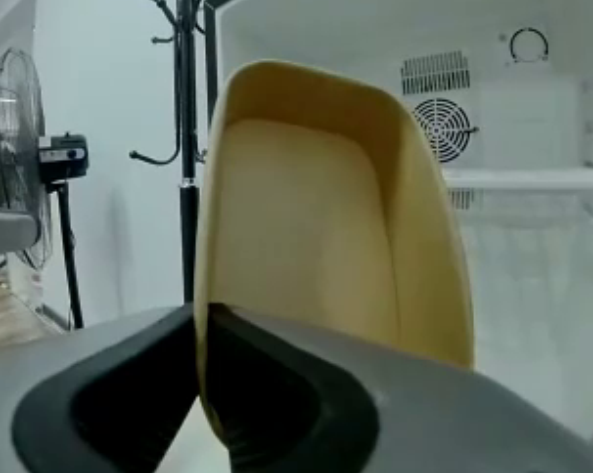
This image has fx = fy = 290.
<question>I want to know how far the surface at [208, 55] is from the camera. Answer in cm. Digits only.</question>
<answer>28.9</answer>
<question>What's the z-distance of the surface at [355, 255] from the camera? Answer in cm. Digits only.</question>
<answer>17.3</answer>
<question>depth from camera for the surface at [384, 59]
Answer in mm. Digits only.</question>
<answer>375</answer>
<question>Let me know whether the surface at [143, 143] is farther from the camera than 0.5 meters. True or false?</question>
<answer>true</answer>
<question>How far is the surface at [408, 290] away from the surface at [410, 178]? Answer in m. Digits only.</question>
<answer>0.062</answer>
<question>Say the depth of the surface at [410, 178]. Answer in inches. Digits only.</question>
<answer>6.8</answer>
